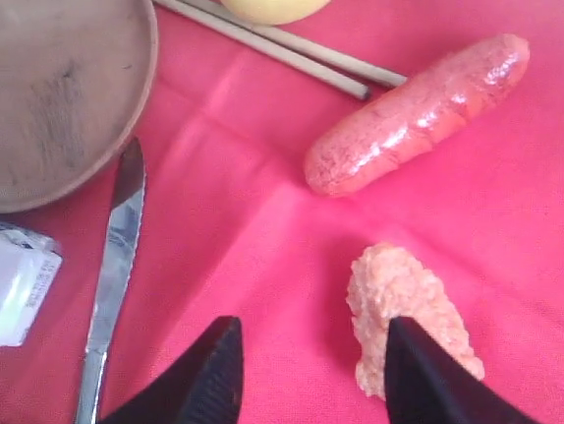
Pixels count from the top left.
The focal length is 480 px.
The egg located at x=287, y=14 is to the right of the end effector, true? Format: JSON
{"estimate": false}
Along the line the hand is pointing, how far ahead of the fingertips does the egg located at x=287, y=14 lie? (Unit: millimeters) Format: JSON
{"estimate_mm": 131}
